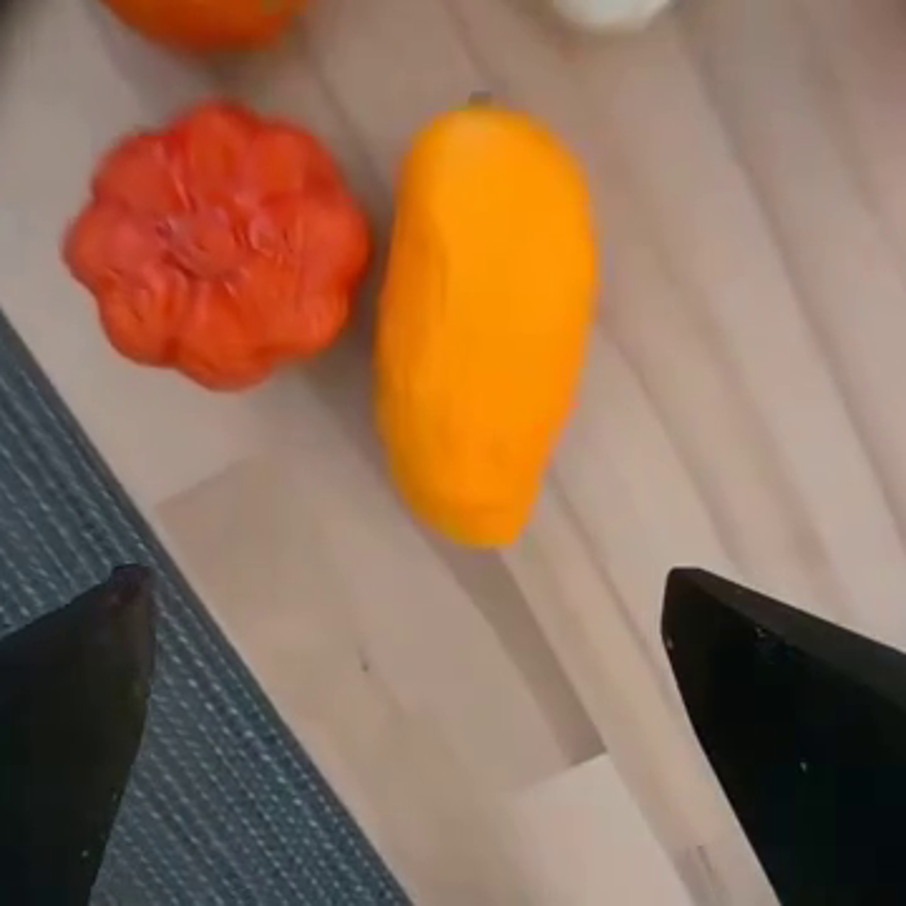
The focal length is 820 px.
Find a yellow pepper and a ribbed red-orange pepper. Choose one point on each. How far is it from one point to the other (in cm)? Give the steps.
Yellow pepper: pixel (484, 313), depth ≈ 20.6 cm
Ribbed red-orange pepper: pixel (215, 240), depth ≈ 19.9 cm
Gap across the image ≈ 6.9 cm
Depth gap = 20.6 − 19.9 = 0.7 cm
Straight-line distance = √(gap across the image² + depth gap²) = √(6.9² + 0.7²) = 6.9 cm
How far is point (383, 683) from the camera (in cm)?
28.1
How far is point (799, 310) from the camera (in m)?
0.248
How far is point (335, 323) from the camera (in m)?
0.210
